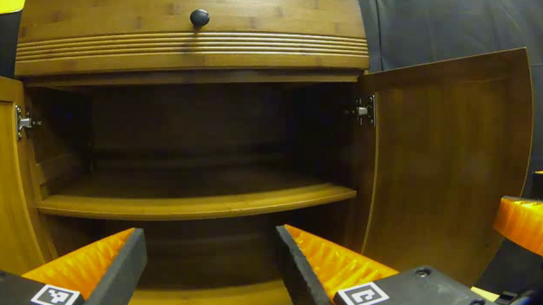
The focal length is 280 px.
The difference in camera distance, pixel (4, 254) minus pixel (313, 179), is -14.8in.
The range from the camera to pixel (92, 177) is 22.0in.
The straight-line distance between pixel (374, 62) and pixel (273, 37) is 38.4in.
